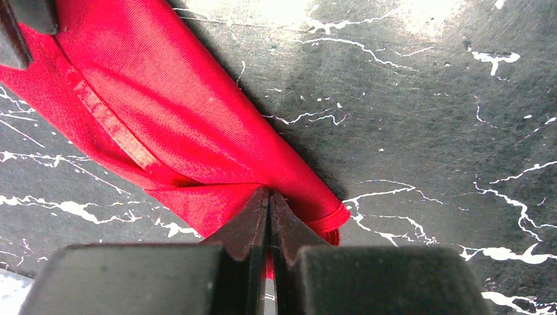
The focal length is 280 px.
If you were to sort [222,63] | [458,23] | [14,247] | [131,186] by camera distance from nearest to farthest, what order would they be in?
1. [458,23]
2. [222,63]
3. [131,186]
4. [14,247]

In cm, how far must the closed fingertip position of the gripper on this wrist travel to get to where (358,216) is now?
5.0

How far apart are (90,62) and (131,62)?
23 mm

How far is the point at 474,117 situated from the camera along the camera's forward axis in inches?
4.69

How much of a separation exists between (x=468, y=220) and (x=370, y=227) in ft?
0.16

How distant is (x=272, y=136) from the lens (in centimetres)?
12.8

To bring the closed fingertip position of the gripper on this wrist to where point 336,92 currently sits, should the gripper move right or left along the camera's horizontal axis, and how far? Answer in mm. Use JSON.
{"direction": "right", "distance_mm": 30}

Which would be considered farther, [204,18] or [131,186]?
[131,186]

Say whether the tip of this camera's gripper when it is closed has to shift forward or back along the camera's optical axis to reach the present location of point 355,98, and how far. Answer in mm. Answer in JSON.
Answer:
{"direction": "back", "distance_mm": 25}

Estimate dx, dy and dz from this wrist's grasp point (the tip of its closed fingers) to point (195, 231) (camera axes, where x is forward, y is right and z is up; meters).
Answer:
(0.030, -0.047, -0.028)

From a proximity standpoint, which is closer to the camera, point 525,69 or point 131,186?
point 525,69

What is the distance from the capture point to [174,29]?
118 mm

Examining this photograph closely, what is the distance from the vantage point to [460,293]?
3.0 centimetres

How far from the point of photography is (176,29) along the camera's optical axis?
11.8cm

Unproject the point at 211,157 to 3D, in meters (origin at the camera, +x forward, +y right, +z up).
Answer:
(0.136, -0.029, 0.001)

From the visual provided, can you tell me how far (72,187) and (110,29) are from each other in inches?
4.42

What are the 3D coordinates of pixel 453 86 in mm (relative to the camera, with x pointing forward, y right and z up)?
(115, 74, 30)

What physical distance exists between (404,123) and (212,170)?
9.1 cm

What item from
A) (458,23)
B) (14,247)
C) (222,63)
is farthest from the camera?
(14,247)

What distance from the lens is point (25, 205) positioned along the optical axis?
19.9 centimetres

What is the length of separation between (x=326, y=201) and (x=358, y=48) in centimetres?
7.0

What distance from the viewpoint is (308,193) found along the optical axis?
0.14 meters

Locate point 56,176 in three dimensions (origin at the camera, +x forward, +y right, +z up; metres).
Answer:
(0.180, -0.139, -0.010)

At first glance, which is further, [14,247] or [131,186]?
[14,247]

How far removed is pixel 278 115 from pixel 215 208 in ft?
0.19

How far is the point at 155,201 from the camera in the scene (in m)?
0.17

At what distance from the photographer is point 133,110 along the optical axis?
0.14m
